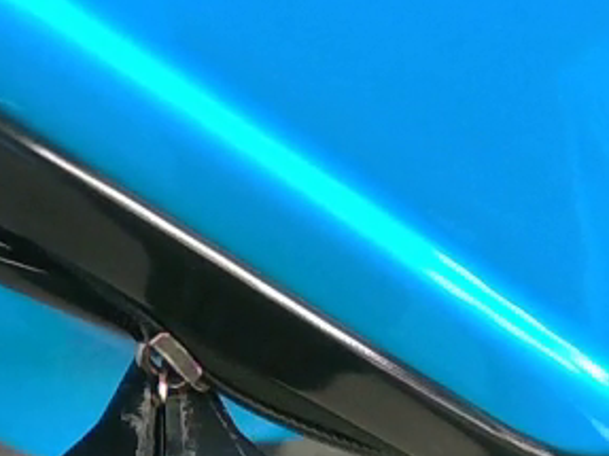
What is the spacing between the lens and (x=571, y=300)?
124 mm

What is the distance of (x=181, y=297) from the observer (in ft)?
0.387

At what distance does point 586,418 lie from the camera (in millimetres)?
134

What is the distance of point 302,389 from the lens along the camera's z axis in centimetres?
12.8

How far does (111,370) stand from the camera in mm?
168

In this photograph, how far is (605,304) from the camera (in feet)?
0.409

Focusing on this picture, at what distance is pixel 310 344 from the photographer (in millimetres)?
123

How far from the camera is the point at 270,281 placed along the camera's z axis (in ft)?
0.390

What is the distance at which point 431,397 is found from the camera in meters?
0.131
